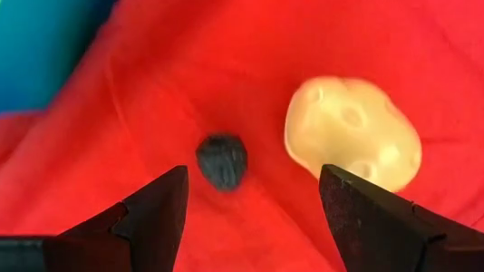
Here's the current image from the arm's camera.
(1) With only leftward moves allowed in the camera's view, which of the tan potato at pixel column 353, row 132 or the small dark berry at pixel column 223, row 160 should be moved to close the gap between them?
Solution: the tan potato
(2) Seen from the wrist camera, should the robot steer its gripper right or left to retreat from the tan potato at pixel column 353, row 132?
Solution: left
